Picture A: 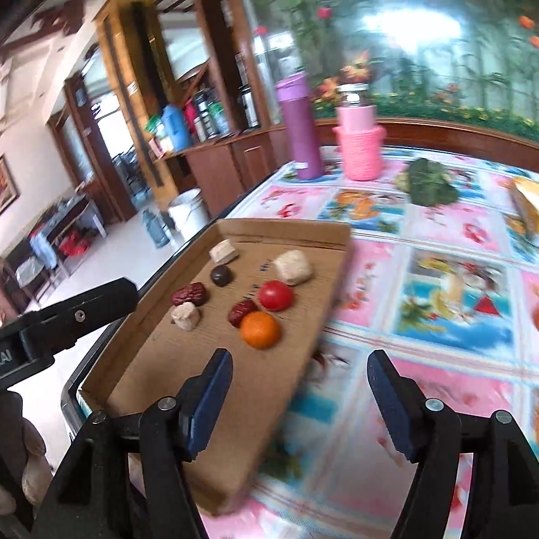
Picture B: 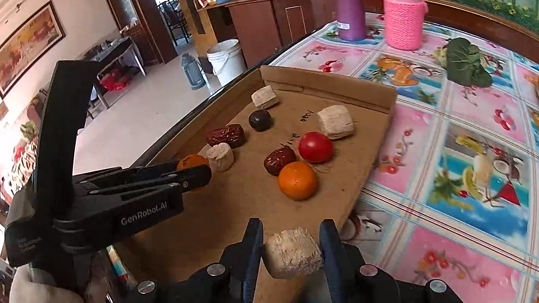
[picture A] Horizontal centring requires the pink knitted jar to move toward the left.
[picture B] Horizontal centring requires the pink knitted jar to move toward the left.
